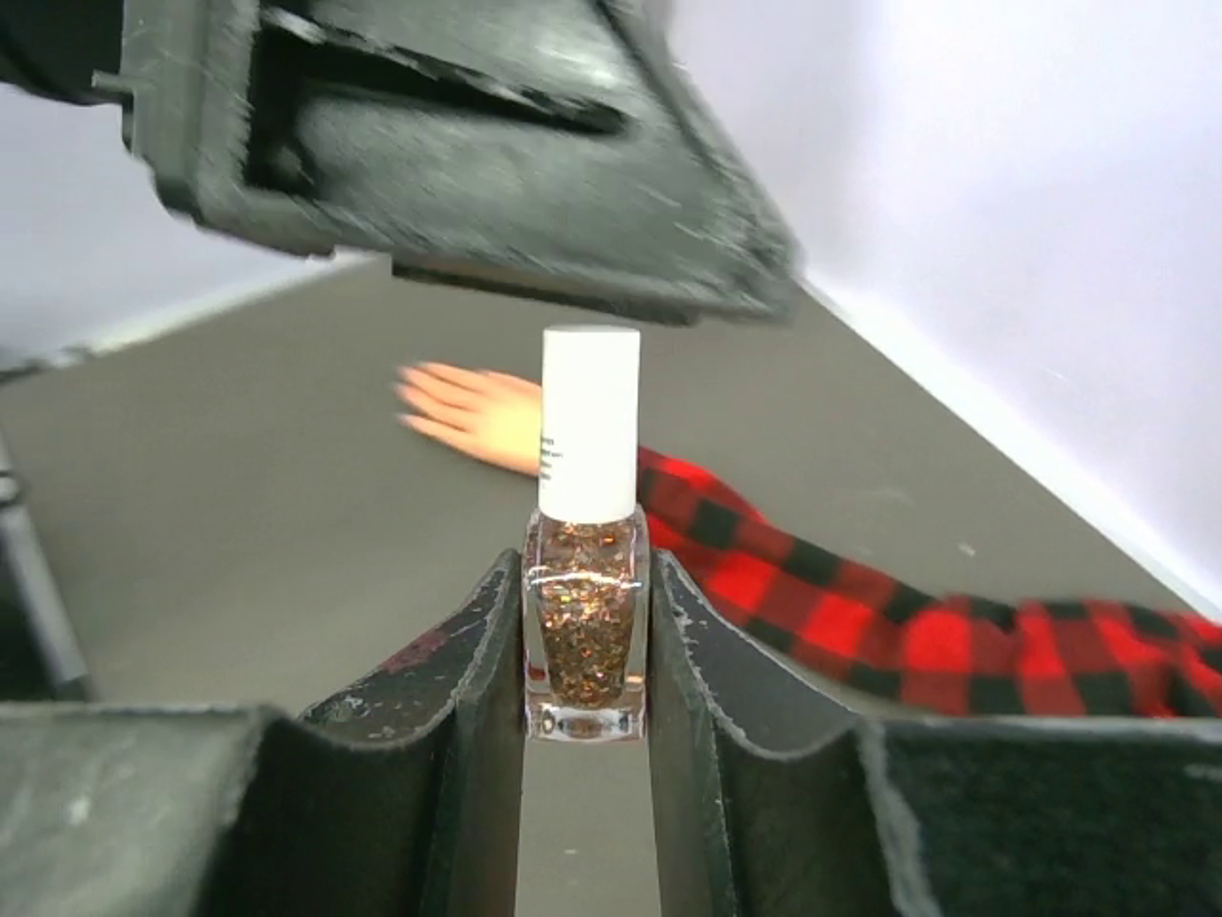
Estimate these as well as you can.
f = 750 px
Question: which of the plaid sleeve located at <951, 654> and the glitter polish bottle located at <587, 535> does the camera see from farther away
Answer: plaid sleeve

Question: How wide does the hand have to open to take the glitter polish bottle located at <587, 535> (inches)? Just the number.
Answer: 0.8

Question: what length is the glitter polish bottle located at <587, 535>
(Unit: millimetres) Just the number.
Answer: 67

